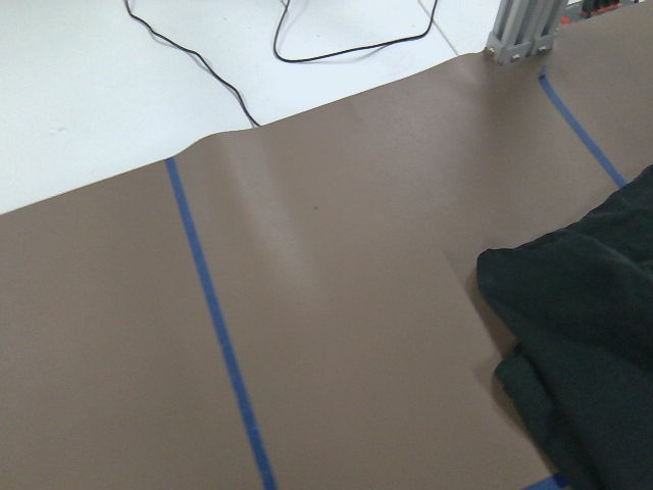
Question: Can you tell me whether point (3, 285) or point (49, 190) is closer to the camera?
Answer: Point (3, 285) is nearer.

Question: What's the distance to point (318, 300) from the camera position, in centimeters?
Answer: Roughly 41.7 cm.

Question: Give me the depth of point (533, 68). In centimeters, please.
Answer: Close to 51.0 cm.

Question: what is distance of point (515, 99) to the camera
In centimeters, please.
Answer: 49.6 cm.

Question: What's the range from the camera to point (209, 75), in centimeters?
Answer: Maybe 68.5 cm.

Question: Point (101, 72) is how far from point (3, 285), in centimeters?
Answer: Close to 39.0 cm.

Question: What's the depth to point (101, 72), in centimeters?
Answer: It's 69.9 cm away.

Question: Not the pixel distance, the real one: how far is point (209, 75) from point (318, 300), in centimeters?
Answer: roughly 43.1 cm

